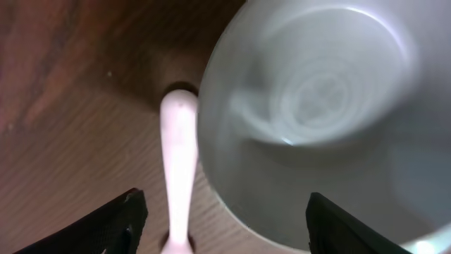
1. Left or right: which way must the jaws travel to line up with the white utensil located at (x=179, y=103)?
left
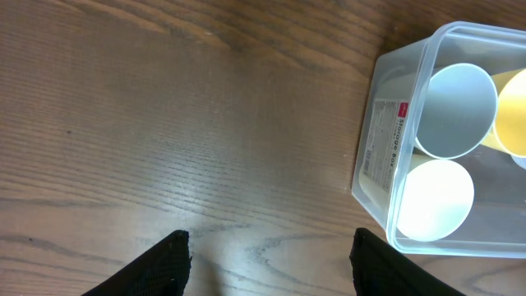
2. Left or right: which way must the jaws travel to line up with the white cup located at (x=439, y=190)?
right
